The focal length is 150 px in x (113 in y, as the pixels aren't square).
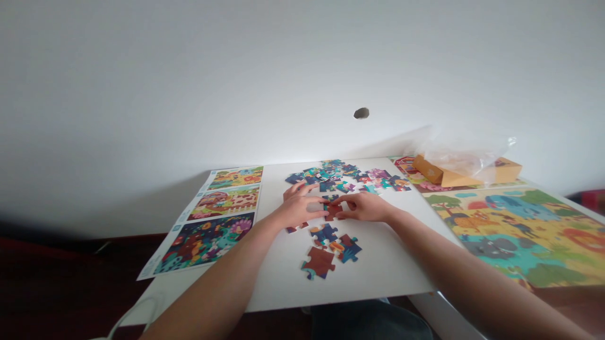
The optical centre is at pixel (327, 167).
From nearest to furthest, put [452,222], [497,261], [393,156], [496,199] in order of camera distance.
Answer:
[497,261] → [452,222] → [496,199] → [393,156]

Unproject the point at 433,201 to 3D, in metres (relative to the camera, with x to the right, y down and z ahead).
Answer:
(0.261, 0.112, 0.363)

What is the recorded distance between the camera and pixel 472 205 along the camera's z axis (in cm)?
34.8

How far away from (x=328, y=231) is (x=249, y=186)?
0.290 metres

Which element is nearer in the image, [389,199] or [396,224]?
[396,224]

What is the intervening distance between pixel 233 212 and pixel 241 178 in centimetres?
15.7

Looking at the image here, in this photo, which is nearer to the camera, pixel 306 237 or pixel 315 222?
pixel 306 237

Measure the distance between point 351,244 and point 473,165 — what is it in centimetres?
39.4

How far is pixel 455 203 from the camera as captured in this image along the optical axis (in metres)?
0.358

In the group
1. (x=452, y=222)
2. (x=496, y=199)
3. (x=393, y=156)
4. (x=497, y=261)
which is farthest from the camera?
(x=393, y=156)

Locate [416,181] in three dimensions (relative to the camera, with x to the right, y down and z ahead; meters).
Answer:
(0.260, 0.053, 0.431)

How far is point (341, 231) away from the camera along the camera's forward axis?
0.305 m

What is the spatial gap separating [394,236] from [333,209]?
0.142 meters

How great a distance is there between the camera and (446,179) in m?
0.388

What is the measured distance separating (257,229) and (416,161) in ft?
1.629

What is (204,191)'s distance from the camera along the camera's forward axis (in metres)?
0.425

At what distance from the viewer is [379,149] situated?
59.1 centimetres

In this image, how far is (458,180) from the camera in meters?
0.394

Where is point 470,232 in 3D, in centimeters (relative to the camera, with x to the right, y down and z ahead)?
(28.5, 17.1, 29.2)

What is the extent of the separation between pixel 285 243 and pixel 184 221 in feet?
0.842

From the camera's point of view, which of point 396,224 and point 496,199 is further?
point 496,199

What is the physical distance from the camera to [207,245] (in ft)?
0.957

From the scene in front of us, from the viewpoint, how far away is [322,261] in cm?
25.9
